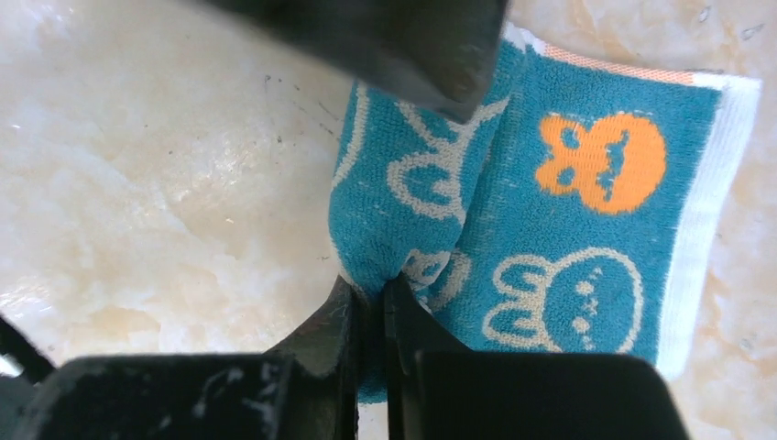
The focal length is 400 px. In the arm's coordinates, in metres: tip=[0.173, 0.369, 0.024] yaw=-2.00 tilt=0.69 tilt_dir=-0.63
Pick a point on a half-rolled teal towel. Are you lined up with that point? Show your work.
Half-rolled teal towel: pixel (568, 229)
Where the gripper would land if lowered vertically: (373, 267)
Gap right in the image ≈ 0.075 m
Gap up in the image ≈ 0.017 m
Image right, in the arm's axes = (cos(yaw), sin(yaw)) = (cos(-2.00), sin(-2.00)) = (-0.416, -0.909)
Image up, in the arm's axes = (-sin(yaw), cos(yaw)) = (0.909, -0.416)
Move = gap right × image right + gap up × image up = 0.075 × (-0.416, -0.909) + 0.017 × (0.909, -0.416) = (-0.016, -0.075) m
New position = tip + move = (0.173, 0.369) + (-0.016, -0.075) = (0.157, 0.294) m
Length of the move = √((-0.016)² + (-0.075)²) = 0.077 m
Lined up (within 0.02 m)? 0.077 ≥ 0.02, so no
